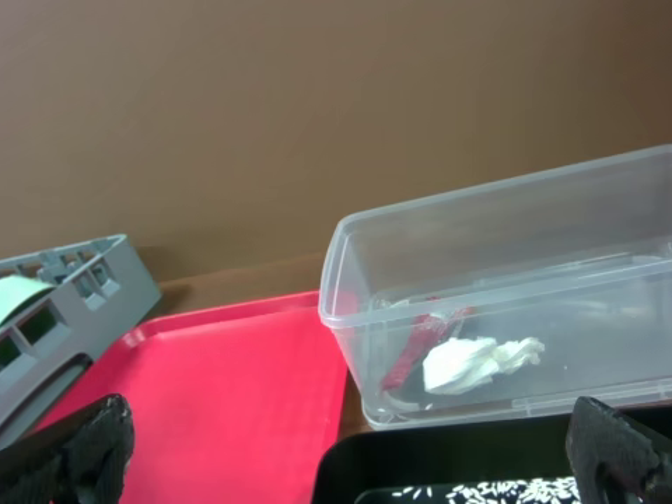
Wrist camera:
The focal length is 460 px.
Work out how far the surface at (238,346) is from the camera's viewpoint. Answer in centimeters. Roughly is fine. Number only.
48
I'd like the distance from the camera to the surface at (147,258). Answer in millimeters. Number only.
693
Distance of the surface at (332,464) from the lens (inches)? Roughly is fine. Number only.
11
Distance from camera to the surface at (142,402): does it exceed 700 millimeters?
no
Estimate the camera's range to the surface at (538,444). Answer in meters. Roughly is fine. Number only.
0.26
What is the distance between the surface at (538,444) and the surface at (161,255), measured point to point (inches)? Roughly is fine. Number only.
23
